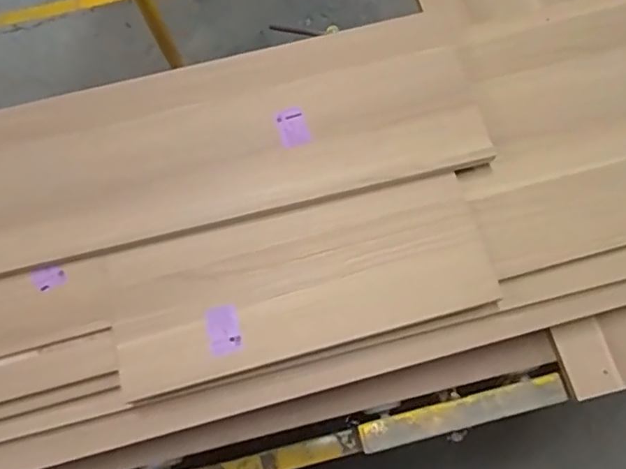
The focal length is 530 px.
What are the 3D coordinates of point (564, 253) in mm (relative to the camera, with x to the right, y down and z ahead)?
(331, 25, 693)

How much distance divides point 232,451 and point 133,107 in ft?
1.924

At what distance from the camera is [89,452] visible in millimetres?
696

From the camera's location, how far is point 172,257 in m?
0.704

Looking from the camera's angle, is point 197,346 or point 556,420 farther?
point 556,420

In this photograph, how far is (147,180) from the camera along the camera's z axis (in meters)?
0.732

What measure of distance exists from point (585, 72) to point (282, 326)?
1.869 feet

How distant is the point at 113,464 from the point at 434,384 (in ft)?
1.508

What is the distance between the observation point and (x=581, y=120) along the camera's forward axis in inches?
29.36

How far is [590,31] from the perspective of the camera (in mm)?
801

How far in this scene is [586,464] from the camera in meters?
1.234

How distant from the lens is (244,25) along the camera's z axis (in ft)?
6.010

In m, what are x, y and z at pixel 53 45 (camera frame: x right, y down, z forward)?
(-0.870, -0.633, 1.796)

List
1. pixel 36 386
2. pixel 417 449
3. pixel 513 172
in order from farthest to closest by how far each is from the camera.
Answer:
pixel 417 449
pixel 513 172
pixel 36 386

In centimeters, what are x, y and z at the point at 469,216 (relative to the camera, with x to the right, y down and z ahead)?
(21.0, -2.4, 71.1)

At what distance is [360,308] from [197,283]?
0.214 meters

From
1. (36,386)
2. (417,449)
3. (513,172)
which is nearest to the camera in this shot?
(36,386)

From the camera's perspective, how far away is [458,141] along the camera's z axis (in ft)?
2.366

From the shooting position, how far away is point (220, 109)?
0.757m

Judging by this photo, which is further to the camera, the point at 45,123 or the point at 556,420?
the point at 556,420

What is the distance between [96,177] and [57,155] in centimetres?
6.2

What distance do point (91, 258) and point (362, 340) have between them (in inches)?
14.73

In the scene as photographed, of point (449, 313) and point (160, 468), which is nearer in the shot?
point (449, 313)
